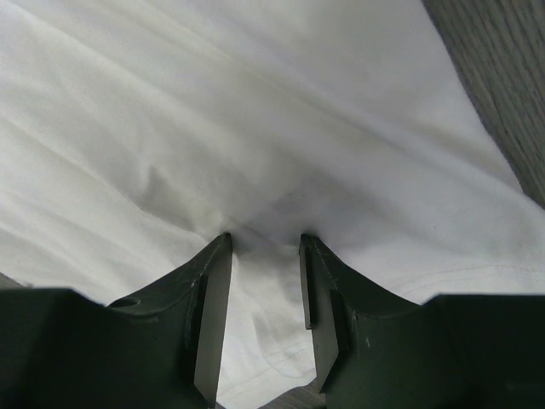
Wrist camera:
**What direction, left or right, puts the gripper in line with the white cloth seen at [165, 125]?
(A) left
(B) right**
A

**Please tell me the depth of the white cloth as seen from the camera. Answer in inches. No need to be exact.**
5 inches

